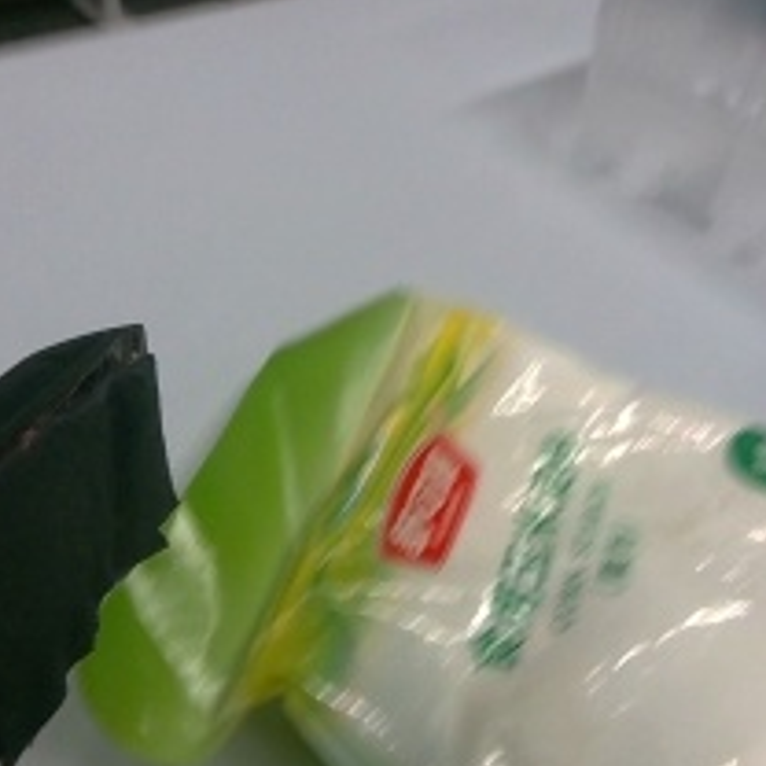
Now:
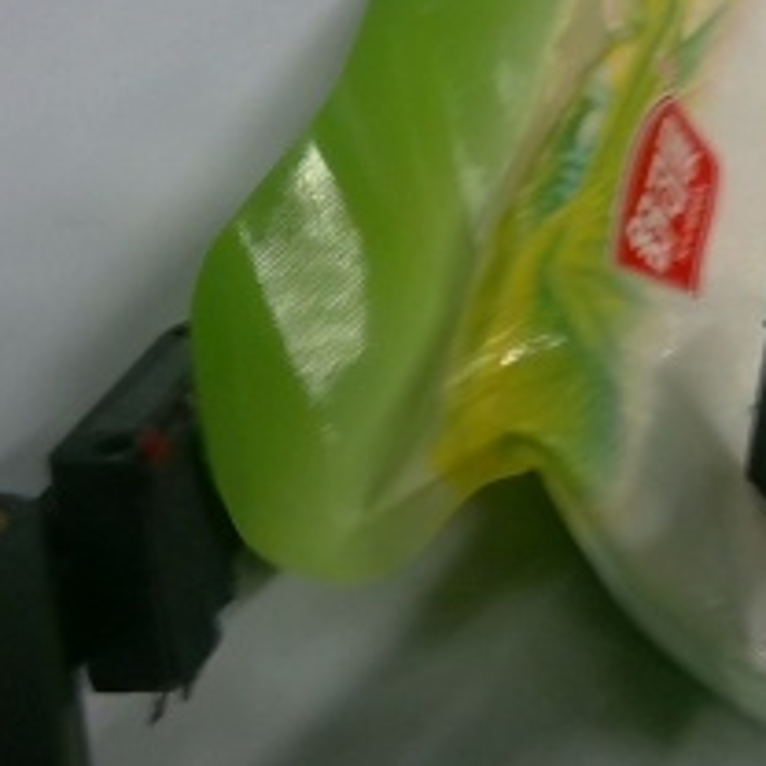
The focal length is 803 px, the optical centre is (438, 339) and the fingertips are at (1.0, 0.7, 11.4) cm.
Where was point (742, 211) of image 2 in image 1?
[488, 503]
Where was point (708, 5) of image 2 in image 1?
[479, 358]
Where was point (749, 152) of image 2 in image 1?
[503, 458]
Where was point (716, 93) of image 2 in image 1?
[479, 421]
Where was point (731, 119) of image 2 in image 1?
[490, 436]
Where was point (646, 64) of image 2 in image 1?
[416, 417]
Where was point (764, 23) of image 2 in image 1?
[521, 364]
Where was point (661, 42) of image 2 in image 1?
[433, 396]
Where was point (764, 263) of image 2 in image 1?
[500, 539]
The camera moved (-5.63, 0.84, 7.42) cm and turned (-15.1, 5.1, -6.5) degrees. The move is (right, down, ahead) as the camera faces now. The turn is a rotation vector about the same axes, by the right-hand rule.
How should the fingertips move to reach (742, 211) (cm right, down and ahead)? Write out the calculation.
Same point in image 1: (488, 503)
Lens distortion: small
Corrected for the turn = (488, 503) rotated by (15.1, -5.1, 6.5) degrees = (409, 290)
Parallax in x = 409 - 742 = -333 px
Pixels from centre = 409 - 438 = -29 px
Depth = (focal length * move right - pixels from centre * move ahead) / parallax = (803 * (-5.63) - (-29) * 7.42) / (-333) = (-4520.89 - (-215.18)) / (-333) = -4305.71 / (-333) = 12.9 cm
Right of the camera = (x - centre x) * depth / focal length = (742 - 438) * 12.9 / 803 = 4.9 cm
Down from the camera = (y - centre y) * depth / focal length = (211 - 339) * 12.9 / 803 = -2.1 cm
Offset = (right, down, depth) - fingertips = (4.9, -2.1, 12.9) - (1.0, 0.7, 11.4) = (3.9, -2.8, 1.5) cm
If I closed now, would that point be between the fingertips? no
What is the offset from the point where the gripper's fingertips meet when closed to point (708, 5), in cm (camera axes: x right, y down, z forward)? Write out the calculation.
Same point in image 1: (479, 358)
Lens distortion: small
Corrected for the turn = (479, 358) rotated by (15.1, -5.1, 6.5) degrees = (417, 144)
Parallax in x = 417 - 708 = -291 px
Pixels from centre = 417 - 438 = -21 px
Depth = (focal length * move right - pixels from centre * move ahead) / parallax = (803 * (-5.63) - (-21) * 7.42) / (-291) = (-4520.89 - (-155.82)) / (-291) = -4365.07 / (-291) = 15.0 cm
Right of the camera = (x - centre x) * depth / focal length = (708 - 438) * 15.0 / 803 = 5.0 cm
Down from the camera = (y - centre y) * depth / focal length = (5 - 339) * 15.0 / 803 = -6.2 cm
Offset = (right, down, depth) - fingertips = (5.0, -6.2, 15.0) - (1.0, 0.7, 11.4) = (4.0, -6.9, 3.6) cm
If I closed now, would that point be between the fingertips? no
